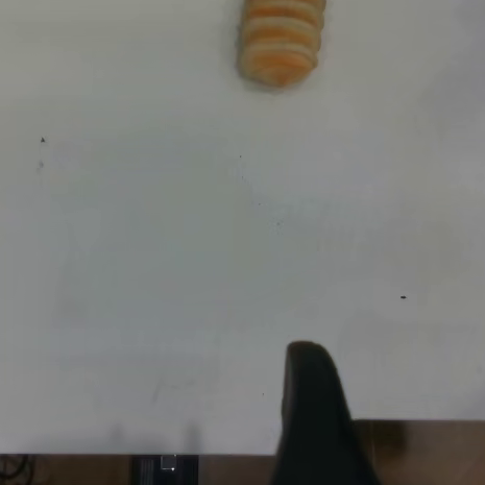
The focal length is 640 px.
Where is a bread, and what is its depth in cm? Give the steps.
Position in the image: (282, 23)
Edge pixels: (241, 29), (320, 37)
Apparent size = √((320 − 241)² + (37 − 29)²) = 79 px
True size ≈ 6.2 cm
Depth = focal length × true size ÷ apparent size = 640 × 6.2 ÷ 79 = 50.2 cm
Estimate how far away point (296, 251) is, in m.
0.491
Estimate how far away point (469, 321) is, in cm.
48.6
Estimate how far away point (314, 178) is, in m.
0.508
